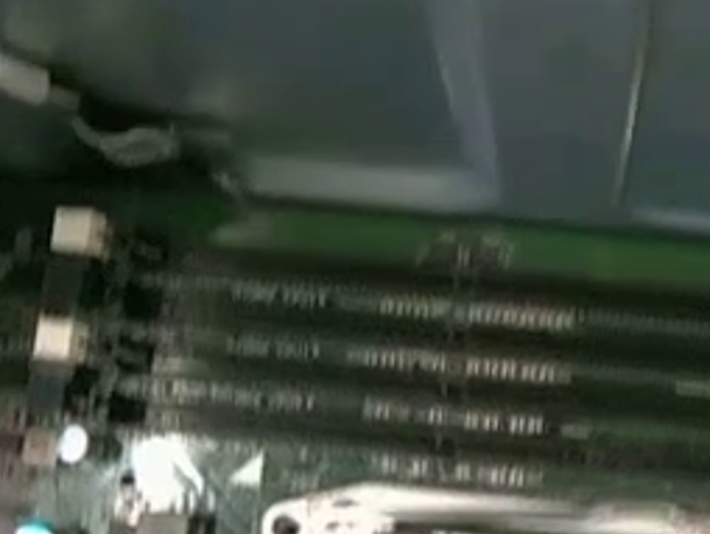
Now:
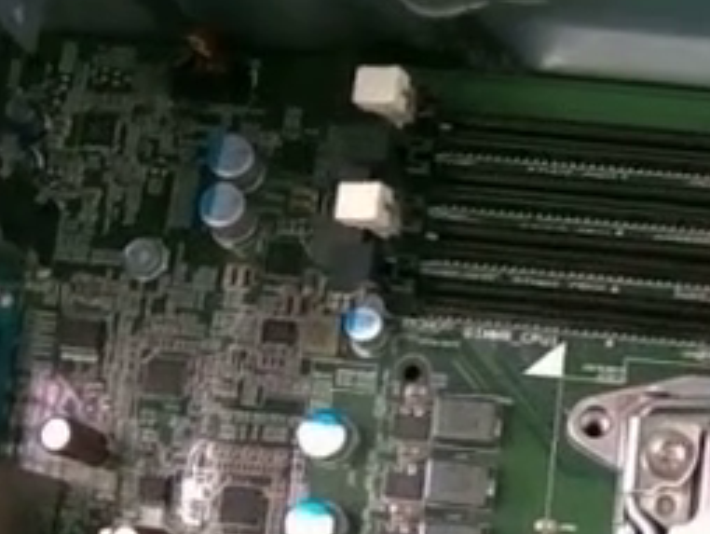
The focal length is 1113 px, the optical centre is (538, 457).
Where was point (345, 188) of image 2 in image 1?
[43, 325]
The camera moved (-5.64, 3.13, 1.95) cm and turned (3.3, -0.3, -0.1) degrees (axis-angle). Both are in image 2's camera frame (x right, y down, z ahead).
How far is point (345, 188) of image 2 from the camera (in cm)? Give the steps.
Match in image 1: (43, 325)
Lens distortion: small
Corrected for the turn = (43, 325) rotated by (-3.3, 0.3, 0.1) degrees = (53, 389)
Disparity in x = 53 - 345 = -292 px
Pixels from centre = 53 - 538 = -485 px
Depth = (focal length * move right - pixels from centre * move ahead) / disparity = (1113 * (-5.64) - (-485) * 1.95) / (-292) = (-6277.32 - (-945.75)) / (-292) = -5331.57 / (-292) = 18.3 cm
